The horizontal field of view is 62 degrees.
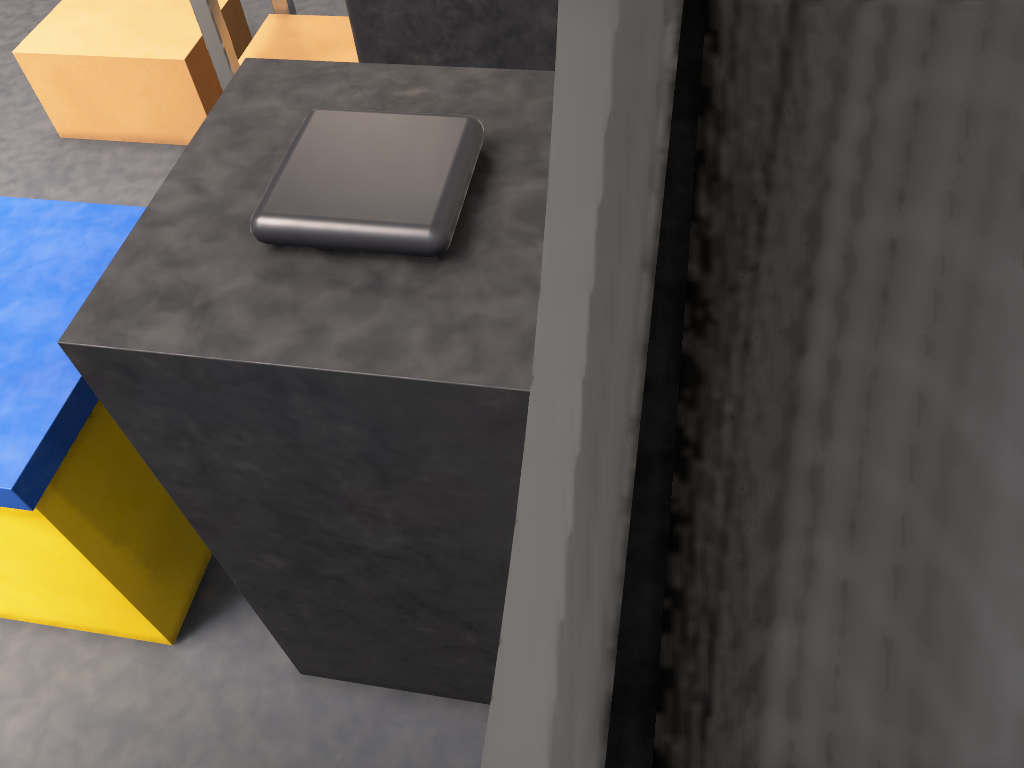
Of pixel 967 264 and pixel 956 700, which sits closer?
pixel 956 700

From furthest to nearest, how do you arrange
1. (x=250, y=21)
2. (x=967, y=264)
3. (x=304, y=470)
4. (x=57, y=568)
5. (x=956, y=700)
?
(x=250, y=21), (x=57, y=568), (x=304, y=470), (x=967, y=264), (x=956, y=700)

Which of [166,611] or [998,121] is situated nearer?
[998,121]

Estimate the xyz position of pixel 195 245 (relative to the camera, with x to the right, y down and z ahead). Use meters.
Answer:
(-0.345, -0.151, 0.924)

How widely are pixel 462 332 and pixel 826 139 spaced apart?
45.1 centimetres

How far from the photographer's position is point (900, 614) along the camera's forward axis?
23.9 cm

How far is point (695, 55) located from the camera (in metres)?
2.80

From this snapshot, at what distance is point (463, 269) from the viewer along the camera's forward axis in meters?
0.88

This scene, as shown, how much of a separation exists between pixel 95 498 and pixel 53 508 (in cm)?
9.7

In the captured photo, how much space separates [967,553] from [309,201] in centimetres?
80.3

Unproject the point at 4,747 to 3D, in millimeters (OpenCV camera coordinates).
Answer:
(-923, 661, 1541)

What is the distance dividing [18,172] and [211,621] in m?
1.75

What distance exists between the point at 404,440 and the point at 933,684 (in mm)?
701

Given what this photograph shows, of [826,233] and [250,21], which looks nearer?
[826,233]

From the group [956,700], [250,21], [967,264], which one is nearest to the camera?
[956,700]

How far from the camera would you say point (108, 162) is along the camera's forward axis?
262.7cm

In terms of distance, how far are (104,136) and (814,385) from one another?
2.81m

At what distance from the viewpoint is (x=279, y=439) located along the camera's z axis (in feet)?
3.02

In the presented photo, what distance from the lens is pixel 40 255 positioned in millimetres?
1447

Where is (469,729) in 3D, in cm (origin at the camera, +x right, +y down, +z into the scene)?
(-7.6, 61.6, 151.1)

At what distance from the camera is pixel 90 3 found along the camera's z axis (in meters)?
2.64

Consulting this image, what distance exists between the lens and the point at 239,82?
3.675ft

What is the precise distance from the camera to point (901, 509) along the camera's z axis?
24.8 cm
